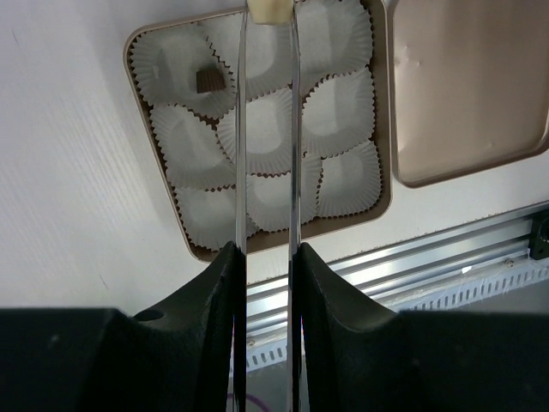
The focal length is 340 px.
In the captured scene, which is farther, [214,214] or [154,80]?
[214,214]

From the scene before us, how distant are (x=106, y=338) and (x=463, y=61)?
14.91 inches

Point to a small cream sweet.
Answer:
(268, 8)

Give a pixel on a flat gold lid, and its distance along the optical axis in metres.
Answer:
(467, 86), 0.330 metres

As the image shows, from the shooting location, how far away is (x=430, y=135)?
0.344 meters

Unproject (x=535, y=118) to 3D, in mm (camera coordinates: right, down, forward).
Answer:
(282, -96, 361)

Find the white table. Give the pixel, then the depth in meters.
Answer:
[69,172], 0.290 meters

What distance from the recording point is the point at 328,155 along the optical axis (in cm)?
29.9

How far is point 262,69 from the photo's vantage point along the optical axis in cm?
26.8

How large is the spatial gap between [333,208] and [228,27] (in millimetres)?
181

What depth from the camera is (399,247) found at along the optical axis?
15.70 inches

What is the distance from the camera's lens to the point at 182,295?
0.087 m

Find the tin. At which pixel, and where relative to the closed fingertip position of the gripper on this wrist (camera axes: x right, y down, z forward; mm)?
[196,247], offset (-67, 17, 148)

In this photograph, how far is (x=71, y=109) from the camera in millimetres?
271

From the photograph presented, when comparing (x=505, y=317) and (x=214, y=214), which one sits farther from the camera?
(x=214, y=214)

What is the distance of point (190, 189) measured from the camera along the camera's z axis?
29.8 centimetres

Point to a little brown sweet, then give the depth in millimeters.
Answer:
[206, 80], 261 millimeters

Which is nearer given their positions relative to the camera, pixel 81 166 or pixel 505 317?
pixel 505 317

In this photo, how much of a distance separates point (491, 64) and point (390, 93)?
0.143 m

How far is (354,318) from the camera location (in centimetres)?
6.9

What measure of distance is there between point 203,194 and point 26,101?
15.7cm

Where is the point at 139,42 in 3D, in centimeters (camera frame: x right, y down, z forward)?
(-9.3, -11.3, 22.8)
